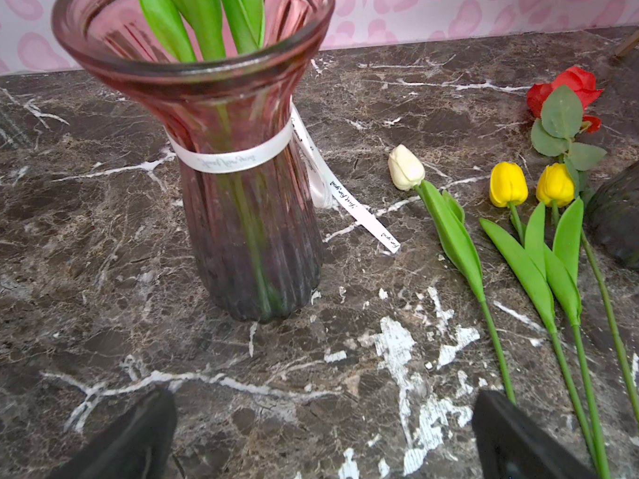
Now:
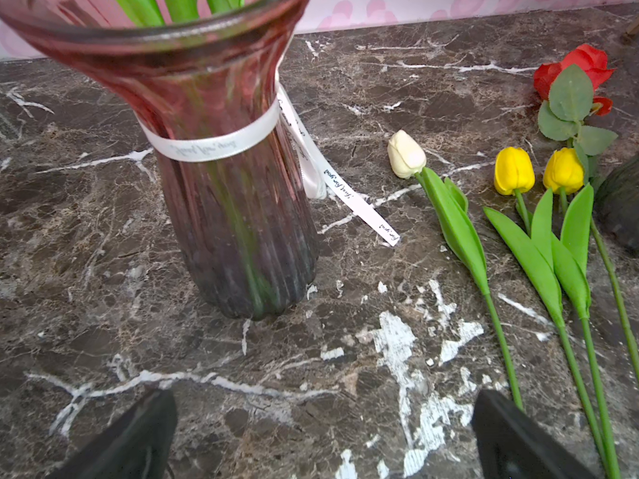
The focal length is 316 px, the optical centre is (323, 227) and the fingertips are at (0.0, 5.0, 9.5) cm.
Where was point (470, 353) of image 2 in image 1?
[467, 357]
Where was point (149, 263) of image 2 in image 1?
[160, 268]
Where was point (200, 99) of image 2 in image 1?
[227, 120]
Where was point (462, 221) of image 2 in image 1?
[459, 231]
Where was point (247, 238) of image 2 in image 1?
[259, 245]
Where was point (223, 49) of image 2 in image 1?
[252, 80]
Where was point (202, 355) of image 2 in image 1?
[211, 356]
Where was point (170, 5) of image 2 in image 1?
[199, 36]
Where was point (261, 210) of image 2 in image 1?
[273, 218]
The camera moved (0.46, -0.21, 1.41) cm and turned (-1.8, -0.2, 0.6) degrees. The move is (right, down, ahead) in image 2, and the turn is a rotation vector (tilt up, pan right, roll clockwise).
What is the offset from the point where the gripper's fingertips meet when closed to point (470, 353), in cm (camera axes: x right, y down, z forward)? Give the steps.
In image 1: (467, 357)
Lens distortion: small
Corrected for the turn = (467, 357) rotated by (1.8, 0.2, -0.6) degrees = (468, 344)
Parallax in y = 344 - 353 = -9 px, too small to triangulate
Depth by eye ~ 24.9 cm
Right of the camera ~ 11.7 cm
Down from the camera ~ 9.3 cm
From the fingertips = (right, down, depth) - fingertips = (11.7, 9.3, 24.9) - (0.0, 5.0, 9.5) = (11.7, 4.3, 15.4) cm
Between the fingers? no
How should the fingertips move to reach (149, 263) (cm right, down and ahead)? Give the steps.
In image 1: (160, 268)
Lens distortion: small
Corrected for the turn = (160, 268) rotated by (1.8, 0.2, -0.6) degrees = (162, 260)
Parallax in x = 162 - 149 = 13 px
Pixels from centre = 162 - 323 = -161 px
Depth = (focal length * move right - pixels from centre * move ahead) / parallax = (316 * 0.46 - (-161) * 1.41) / 13 = (145.36 - (-227.01)) / 13 = 372.37 / 13 = 28.6 cm
Right of the camera ~ -15.7 cm
Down from the camera ~ 3.0 cm
From the fingertips = (right, down, depth) - fingertips = (-15.7, 3.0, 28.6) - (0.0, 5.0, 9.5) = (-15.7, -2.0, 19.1) cm
Between the fingers? no
